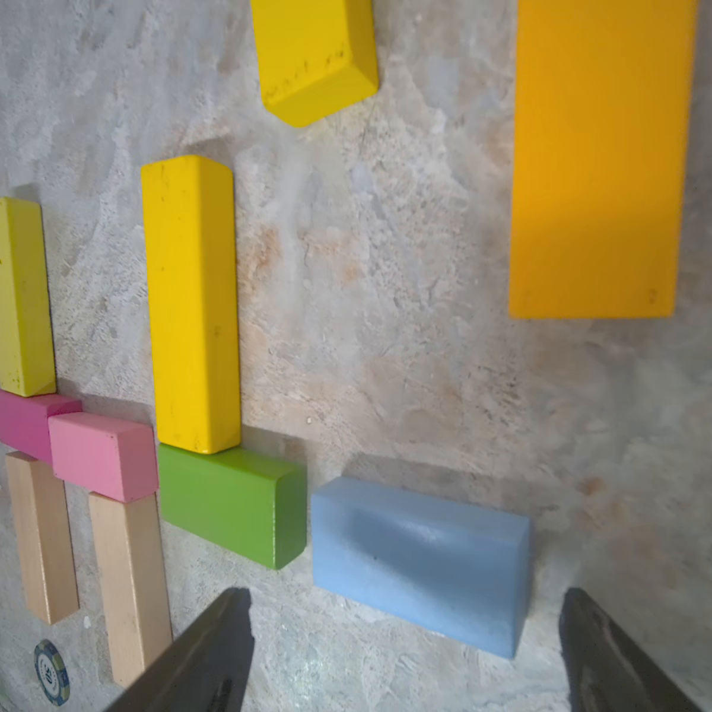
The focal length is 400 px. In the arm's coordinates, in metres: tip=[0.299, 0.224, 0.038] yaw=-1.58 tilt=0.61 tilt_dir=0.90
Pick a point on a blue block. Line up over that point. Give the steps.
Blue block: pixel (418, 564)
Spot straight below the gripper: (420, 583)
Gap right in the image ≈ 0.000 m
Gap up in the image ≈ 0.005 m
Image right, in the arm's axes = (cos(yaw), sin(yaw)) = (cos(-1.58), sin(-1.58)) = (-0.009, -1.000)
Image up, in the arm's axes = (-sin(yaw), cos(yaw)) = (1.000, -0.009)
Move = gap right × image right + gap up × image up = 0.000 × (-0.009, -1.000) + 0.005 × (1.000, -0.009) = (0.005, 0.000) m
New position = tip + move = (0.299, 0.224) + (0.005, 0.000) = (0.304, 0.224) m
Length of the move = √(0.005² + 0.000²) = 0.005 m
Lined up already (within 0.02 m)? 0.005 < 0.02, so yes
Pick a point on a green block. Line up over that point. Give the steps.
Green block: pixel (229, 509)
Spot straight below the gripper: (420, 583)
Gap right in the image ≈ -0.071 m
Gap up in the image ≈ 0.004 m
Image right, in the arm's axes = (cos(yaw), sin(yaw)) = (cos(-1.58), sin(-1.58)) = (-0.009, -1.000)
Image up, in the arm's axes = (-sin(yaw), cos(yaw)) = (1.000, -0.009)
Move = gap right × image right + gap up × image up = -0.071 × (-0.009, -1.000) + 0.004 × (1.000, -0.009) = (0.005, 0.071) m
New position = tip + move = (0.299, 0.224) + (0.005, 0.071) = (0.304, 0.295) m
Length of the move = √(0.005² + 0.071²) = 0.071 m
Lined up already (within 0.02 m)? 0.071 ≥ 0.02, so no
